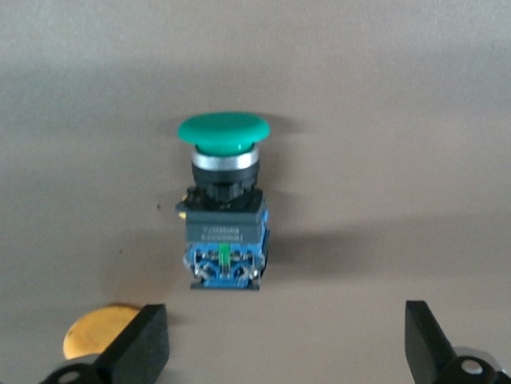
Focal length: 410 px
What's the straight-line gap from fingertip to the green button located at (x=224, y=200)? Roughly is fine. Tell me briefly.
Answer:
It measures 2 in.
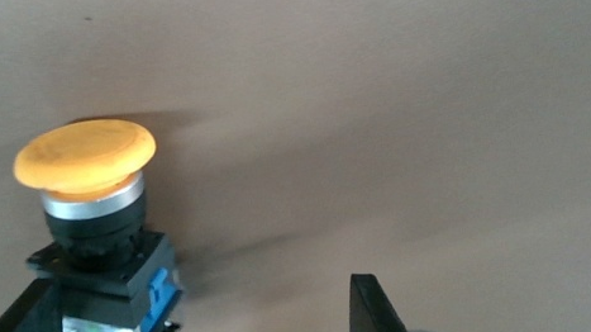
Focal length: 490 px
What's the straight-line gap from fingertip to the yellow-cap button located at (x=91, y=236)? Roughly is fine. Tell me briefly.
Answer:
It measures 2 in.
